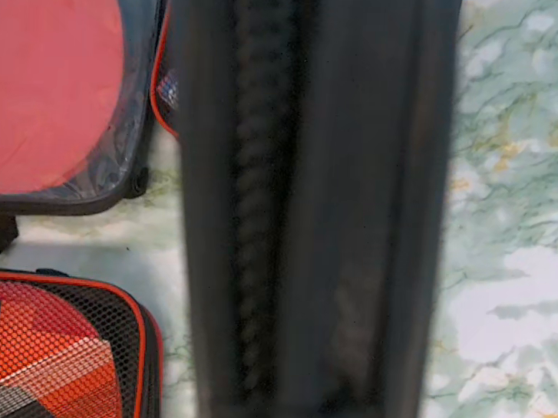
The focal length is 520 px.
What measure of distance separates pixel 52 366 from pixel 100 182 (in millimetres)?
107

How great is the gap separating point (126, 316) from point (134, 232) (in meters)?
0.07

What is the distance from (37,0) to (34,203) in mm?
128

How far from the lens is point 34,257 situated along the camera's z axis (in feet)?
1.07

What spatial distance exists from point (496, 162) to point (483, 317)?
9.5cm

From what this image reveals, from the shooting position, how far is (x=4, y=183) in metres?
0.32

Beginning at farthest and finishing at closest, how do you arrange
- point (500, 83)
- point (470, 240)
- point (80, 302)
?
point (500, 83) > point (470, 240) > point (80, 302)

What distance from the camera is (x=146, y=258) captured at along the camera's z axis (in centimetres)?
32.5

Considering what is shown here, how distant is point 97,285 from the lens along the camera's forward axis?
28.1cm

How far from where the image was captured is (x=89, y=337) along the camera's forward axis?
0.890 feet

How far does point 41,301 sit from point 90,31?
16.7cm

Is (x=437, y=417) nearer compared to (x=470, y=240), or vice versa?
(x=437, y=417)

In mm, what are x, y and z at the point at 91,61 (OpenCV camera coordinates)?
(-119, -85, 340)

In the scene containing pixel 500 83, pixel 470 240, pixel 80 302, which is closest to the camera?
pixel 80 302

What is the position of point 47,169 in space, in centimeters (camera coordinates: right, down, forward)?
(-14.2, -2.1, 32.0)

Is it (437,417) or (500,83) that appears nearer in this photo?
(437,417)

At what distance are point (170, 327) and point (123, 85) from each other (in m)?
0.14

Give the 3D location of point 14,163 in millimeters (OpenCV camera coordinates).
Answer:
(-164, -25, 321)

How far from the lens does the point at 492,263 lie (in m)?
0.32

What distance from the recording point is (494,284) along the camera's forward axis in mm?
316

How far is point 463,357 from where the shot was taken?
302mm

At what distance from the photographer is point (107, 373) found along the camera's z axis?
0.870ft
